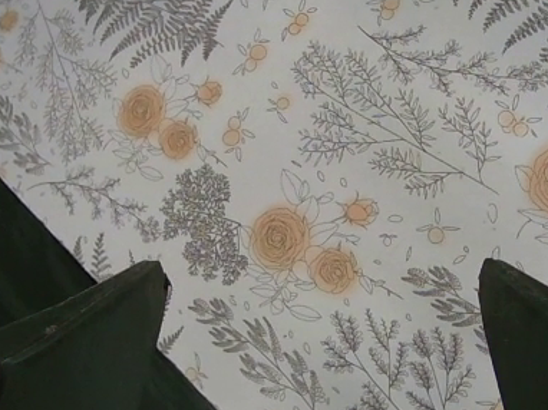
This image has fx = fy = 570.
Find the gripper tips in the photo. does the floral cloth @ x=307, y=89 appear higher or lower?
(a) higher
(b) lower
a

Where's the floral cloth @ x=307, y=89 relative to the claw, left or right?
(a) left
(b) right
a

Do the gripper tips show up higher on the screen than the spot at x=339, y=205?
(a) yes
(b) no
b

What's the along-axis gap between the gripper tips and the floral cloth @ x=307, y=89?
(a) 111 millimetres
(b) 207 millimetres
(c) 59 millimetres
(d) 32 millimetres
b

